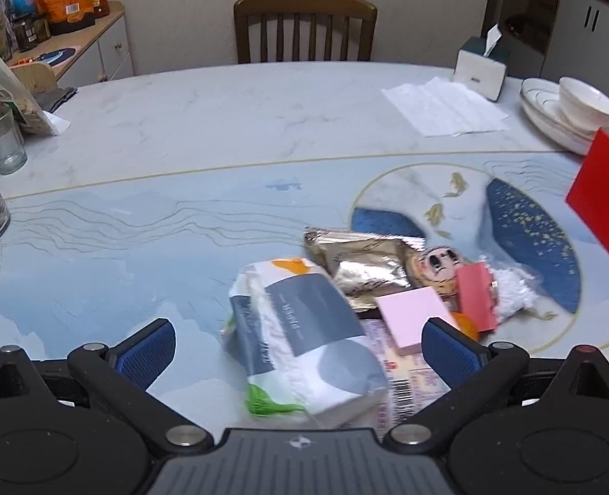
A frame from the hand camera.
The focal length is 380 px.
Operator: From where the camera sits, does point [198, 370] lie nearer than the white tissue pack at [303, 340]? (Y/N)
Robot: N
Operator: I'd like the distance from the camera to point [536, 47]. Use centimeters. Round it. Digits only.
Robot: 216
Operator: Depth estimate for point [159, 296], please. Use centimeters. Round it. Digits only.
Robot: 29
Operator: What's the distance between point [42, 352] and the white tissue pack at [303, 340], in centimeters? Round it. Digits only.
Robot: 22
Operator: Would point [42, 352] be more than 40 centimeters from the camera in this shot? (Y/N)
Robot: N
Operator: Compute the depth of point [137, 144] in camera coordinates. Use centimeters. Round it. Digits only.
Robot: 44
